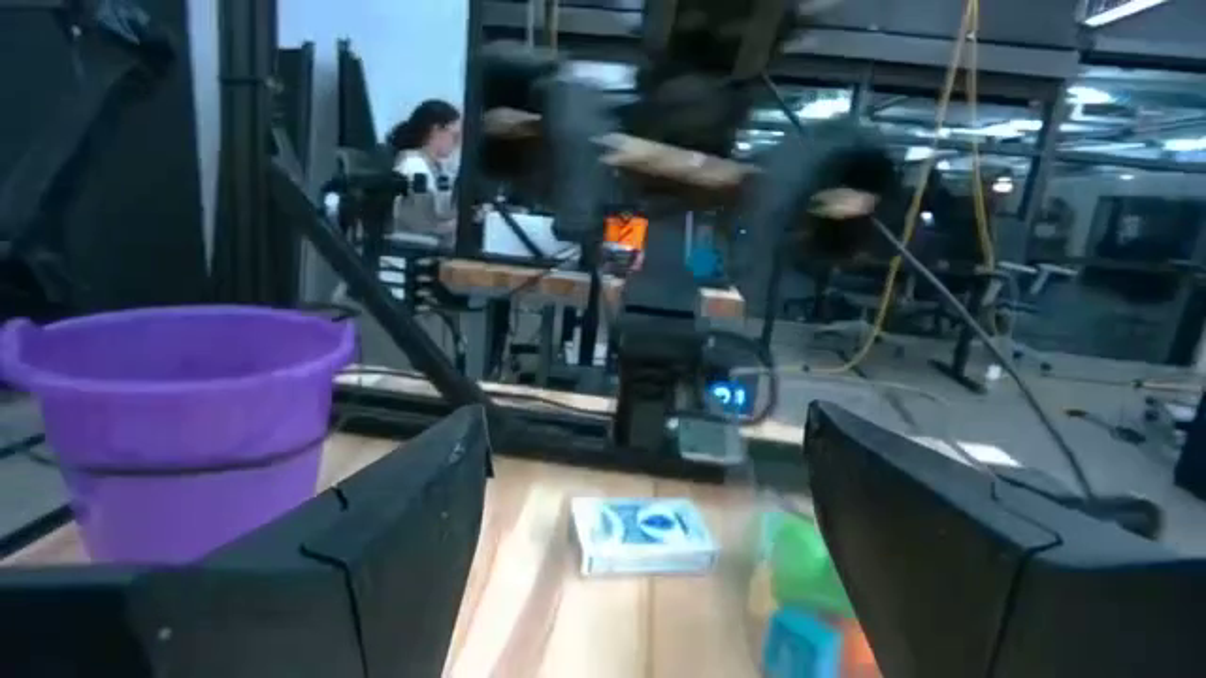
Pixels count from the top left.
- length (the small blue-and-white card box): 9 cm
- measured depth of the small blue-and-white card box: 41 cm
